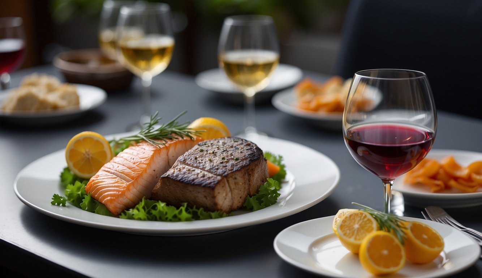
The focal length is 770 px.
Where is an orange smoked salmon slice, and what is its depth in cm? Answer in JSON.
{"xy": [135, 173], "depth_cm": 73.9}
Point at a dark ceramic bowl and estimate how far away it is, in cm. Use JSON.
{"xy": [93, 69], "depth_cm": 120.8}
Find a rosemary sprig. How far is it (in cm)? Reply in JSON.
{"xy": [158, 133], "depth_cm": 81.8}
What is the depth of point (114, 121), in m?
1.068
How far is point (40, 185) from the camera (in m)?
0.779
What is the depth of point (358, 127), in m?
0.679
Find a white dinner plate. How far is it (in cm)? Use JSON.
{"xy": [288, 202], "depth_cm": 72.7}
